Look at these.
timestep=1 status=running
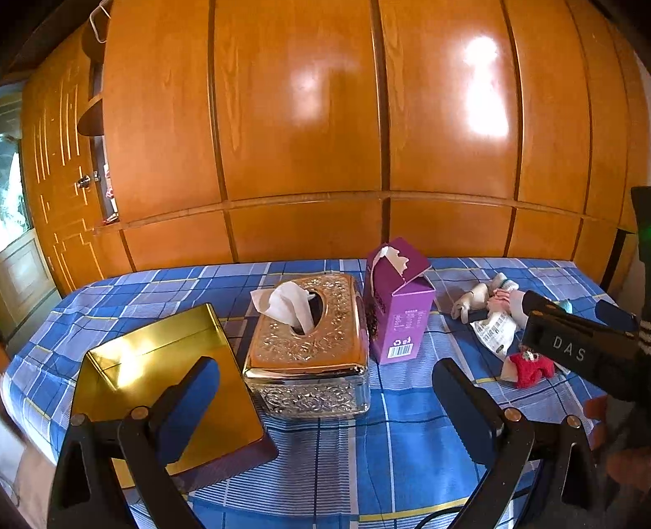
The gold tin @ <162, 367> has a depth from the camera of 33 centimeters.
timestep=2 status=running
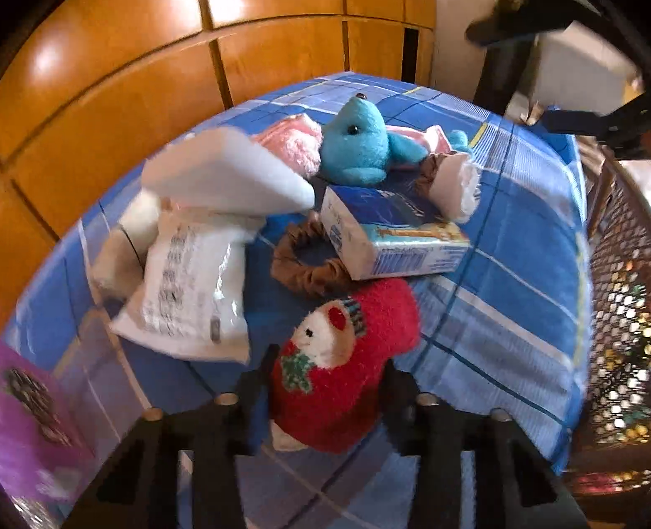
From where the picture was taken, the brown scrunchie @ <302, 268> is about 14 centimeters away.
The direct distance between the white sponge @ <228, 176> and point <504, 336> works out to 17 centimeters.
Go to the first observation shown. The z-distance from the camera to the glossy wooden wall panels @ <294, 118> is 49 centimeters.
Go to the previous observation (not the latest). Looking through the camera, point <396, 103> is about 47 centimeters away.
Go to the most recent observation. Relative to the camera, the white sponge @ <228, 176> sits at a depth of 10 centimeters.
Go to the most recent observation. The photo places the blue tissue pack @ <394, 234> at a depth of 11 centimeters.
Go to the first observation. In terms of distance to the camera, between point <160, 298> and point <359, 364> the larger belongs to point <160, 298>.
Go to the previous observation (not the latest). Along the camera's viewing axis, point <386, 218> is 59 centimeters out.
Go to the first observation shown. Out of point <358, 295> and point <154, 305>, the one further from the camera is point <154, 305>.
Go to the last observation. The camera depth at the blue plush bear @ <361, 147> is 16 centimeters.
